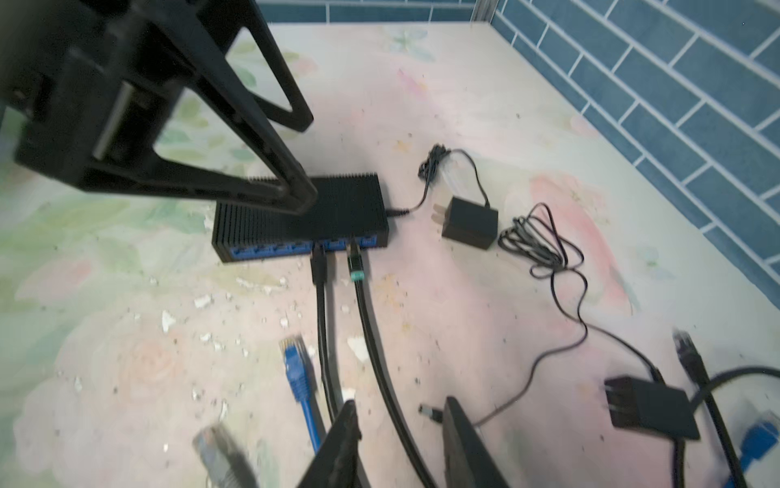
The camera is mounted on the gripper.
Which of the loose blue plug located at x=295, y=363 or the teal-collared plug located at x=356, y=266 leaves more empty space between itself and the top of the image?
the loose blue plug

In the camera's view, would moving the gripper a little to the left bring it sideways nearer to the plain black plug located at x=319, y=266?
yes

From the camera's view, which side of the gripper, left or right, is the same side the plain black plug located at x=319, y=266 is on?
left

